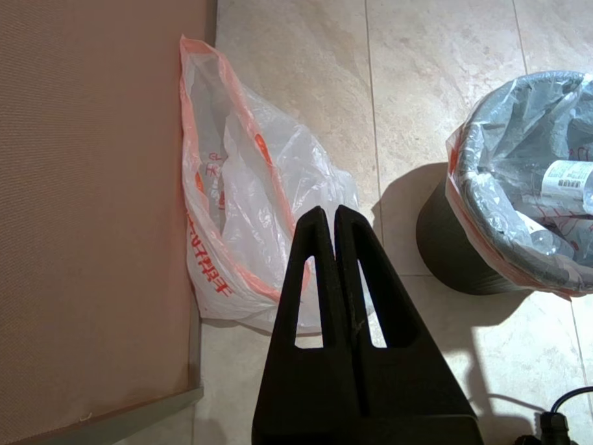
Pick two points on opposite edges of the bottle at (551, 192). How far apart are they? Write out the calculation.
Actual span ≈ 6.9 cm
Edges: (551, 215), (552, 161)
Span in the image = sqrt((552 - 551)^2 + (215 - 161)^2) = 54 px
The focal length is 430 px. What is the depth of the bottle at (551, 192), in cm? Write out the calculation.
Distance = focal length * actual span / span in the image = 430 * 6.9 / 54 = 54.9 cm
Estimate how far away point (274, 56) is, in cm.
85.4
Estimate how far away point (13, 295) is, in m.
0.222
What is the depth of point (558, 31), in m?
0.899
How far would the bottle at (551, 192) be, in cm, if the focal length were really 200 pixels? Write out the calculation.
Distance = focal length * actual span / span in the image = 200 * 6.9 / 54 = 25.6 cm
